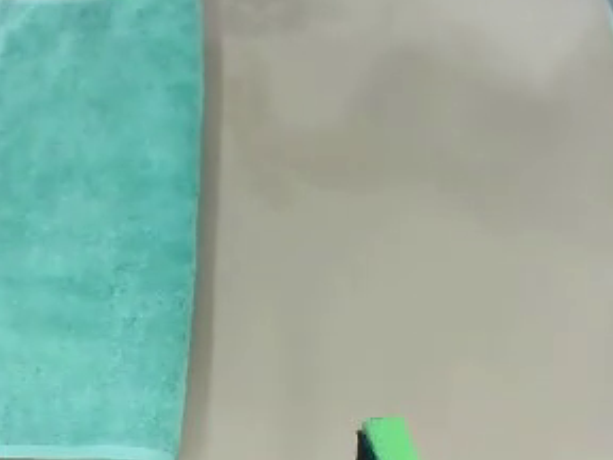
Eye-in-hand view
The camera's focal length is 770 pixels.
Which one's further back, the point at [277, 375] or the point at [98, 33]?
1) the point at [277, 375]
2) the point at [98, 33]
2) the point at [98, 33]
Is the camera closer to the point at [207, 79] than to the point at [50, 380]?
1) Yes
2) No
2) No
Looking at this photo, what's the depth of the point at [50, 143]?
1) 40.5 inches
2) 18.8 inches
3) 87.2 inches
2) 18.8 inches
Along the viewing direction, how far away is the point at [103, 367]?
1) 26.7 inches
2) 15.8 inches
2) 15.8 inches
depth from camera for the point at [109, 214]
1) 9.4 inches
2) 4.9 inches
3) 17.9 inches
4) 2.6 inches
3) 17.9 inches
